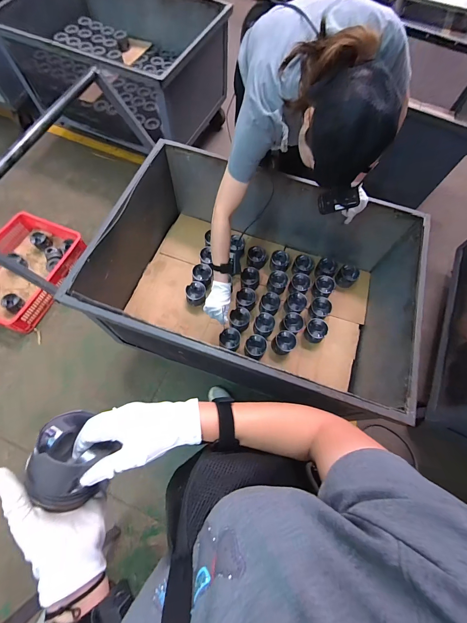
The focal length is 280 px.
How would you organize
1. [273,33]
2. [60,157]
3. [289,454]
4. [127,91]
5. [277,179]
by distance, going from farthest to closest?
[60,157], [127,91], [277,179], [273,33], [289,454]

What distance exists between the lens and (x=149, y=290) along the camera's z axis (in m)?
1.282

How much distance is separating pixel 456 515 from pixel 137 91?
2.232m

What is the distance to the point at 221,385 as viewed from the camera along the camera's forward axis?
134.8 centimetres

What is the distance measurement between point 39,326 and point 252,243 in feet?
3.903

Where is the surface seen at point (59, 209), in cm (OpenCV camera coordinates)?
(-110.1, -64.9, 176.0)

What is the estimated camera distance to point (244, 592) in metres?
0.203

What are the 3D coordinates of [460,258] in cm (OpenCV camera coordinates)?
(115.9, -27.2, 141.6)

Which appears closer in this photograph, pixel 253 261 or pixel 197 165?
pixel 197 165

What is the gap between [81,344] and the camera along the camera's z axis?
1.394m

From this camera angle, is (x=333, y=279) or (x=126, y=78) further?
(x=126, y=78)

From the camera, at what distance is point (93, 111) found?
1677 mm

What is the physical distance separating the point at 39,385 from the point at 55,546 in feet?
4.477

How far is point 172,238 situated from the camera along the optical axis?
1.381 m

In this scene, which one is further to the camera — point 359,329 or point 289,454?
point 359,329

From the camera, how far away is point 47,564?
29.4cm

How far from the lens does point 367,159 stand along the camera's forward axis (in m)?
0.590

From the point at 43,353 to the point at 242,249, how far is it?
1.138 metres

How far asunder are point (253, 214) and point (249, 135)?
49.9cm

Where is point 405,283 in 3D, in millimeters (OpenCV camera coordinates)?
(596, -97, 961)

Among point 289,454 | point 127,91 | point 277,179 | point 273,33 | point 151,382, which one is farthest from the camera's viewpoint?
point 127,91

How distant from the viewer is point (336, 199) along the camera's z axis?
0.661 m

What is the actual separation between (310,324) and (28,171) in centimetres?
199.8
